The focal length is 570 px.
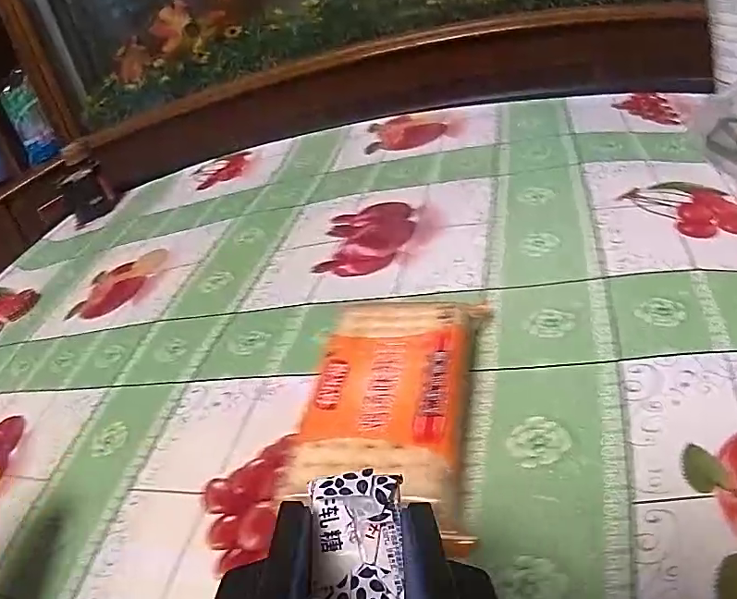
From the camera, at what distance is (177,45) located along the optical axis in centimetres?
121.4

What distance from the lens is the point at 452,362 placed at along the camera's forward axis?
21.1 centimetres

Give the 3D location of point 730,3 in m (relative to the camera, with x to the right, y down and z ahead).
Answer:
(0.280, -0.242, 0.335)

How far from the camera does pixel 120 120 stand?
134.2 centimetres

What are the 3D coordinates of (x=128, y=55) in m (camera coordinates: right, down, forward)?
(-0.595, -0.640, 1.266)

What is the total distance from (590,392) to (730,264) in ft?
0.38

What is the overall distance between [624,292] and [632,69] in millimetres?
1002

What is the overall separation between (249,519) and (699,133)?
0.39 metres

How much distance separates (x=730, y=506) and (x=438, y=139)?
38.2 centimetres

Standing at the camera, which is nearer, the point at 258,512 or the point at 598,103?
the point at 258,512

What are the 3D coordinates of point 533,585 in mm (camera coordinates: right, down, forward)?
(50, 83, 148)

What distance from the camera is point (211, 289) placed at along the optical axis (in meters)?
0.36

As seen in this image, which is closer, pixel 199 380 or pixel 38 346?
pixel 199 380

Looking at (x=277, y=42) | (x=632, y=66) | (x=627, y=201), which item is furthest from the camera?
(x=277, y=42)

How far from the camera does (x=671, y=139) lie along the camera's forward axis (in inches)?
14.66

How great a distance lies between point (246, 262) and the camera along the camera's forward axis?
0.38 metres

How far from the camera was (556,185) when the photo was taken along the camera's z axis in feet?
1.14

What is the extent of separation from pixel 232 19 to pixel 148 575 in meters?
1.27

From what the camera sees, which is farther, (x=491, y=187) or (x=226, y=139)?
(x=226, y=139)

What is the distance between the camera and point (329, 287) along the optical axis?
0.32 metres

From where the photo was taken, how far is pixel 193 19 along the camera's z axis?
1173 millimetres

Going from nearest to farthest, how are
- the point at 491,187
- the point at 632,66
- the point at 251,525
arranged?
the point at 251,525
the point at 491,187
the point at 632,66

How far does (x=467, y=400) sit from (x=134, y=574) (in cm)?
14.8
